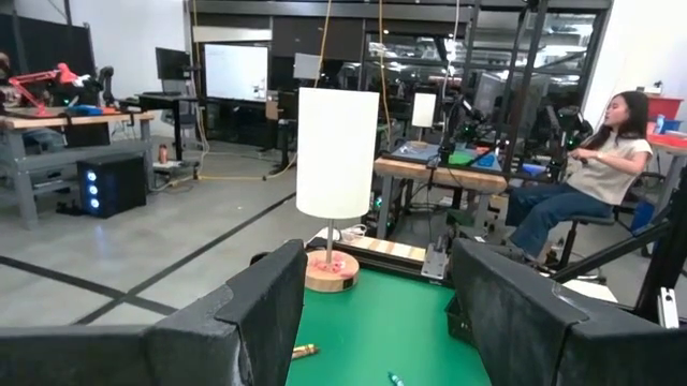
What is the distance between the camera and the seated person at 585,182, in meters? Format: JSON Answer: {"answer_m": 2.027}
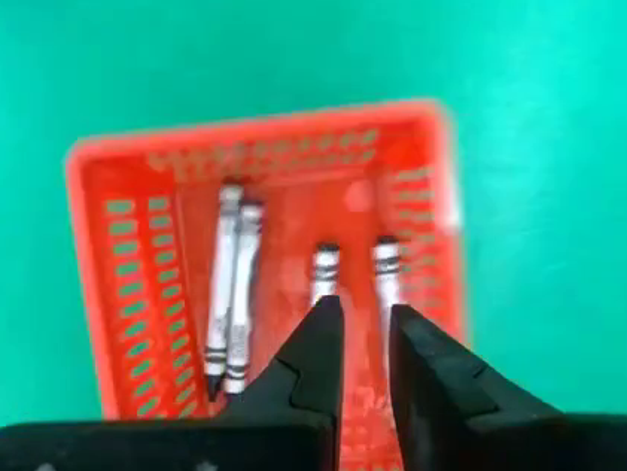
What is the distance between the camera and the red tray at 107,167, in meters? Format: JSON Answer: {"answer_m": 0.154}
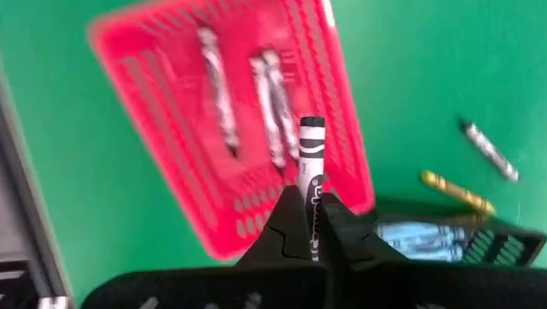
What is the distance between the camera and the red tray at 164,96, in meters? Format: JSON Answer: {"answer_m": 0.204}
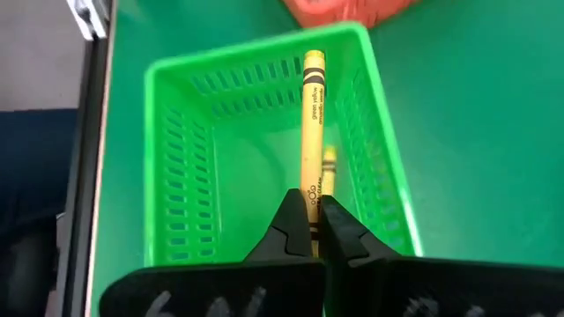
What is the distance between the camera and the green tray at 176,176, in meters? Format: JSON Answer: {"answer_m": 0.147}
